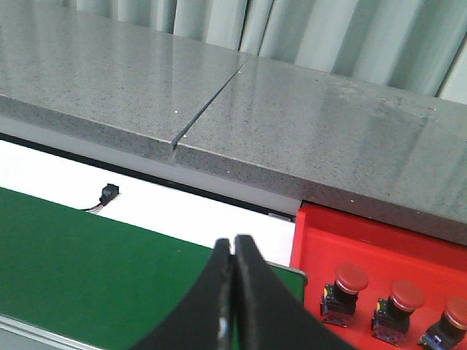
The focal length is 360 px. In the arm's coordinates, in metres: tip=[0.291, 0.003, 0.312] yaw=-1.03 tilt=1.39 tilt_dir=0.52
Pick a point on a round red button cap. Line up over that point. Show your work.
Round red button cap: at (406, 293)
Going straight down, the gripper lands: below the image
Error right in the image: about 0.222 m
Error up in the image: about 0.195 m
Image right, in the arm's axes = (cos(yaw), sin(yaw)) = (cos(-1.03), sin(-1.03)) = (0.515, -0.857)
Image up, in the arm's axes = (-sin(yaw), cos(yaw)) = (0.857, 0.515)
Move = error right * image right + error up * image up = 0.222 * (0.515, -0.857) + 0.195 * (0.857, 0.515) = (0.281, -0.090) m
Goal = tip + move = (0.291, 0.003) + (0.281, -0.090) = (0.572, -0.087) m
Length of the move = sqrt(0.281^2 + (-0.090)^2) = 0.295 m
Lined up already (within 0.02 m)? 0.295 >= 0.02, so no
